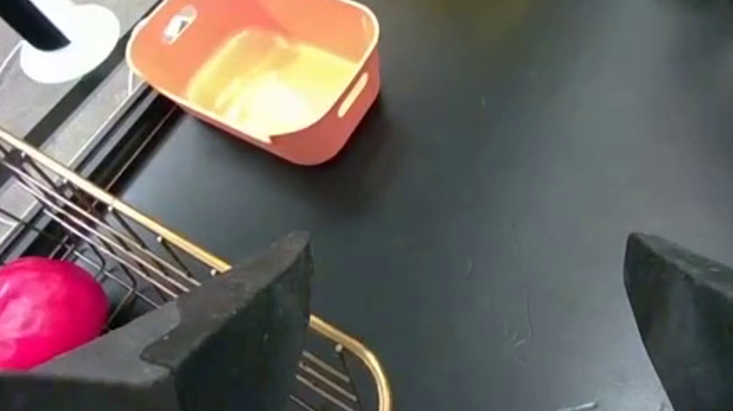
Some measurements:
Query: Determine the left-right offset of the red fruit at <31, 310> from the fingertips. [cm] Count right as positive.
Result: -20.6
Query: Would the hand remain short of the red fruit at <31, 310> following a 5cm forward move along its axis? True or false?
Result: True
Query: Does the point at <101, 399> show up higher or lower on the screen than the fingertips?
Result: Lower
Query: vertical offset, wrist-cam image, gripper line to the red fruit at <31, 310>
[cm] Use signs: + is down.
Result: 10.7
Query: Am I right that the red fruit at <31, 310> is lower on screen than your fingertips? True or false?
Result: True
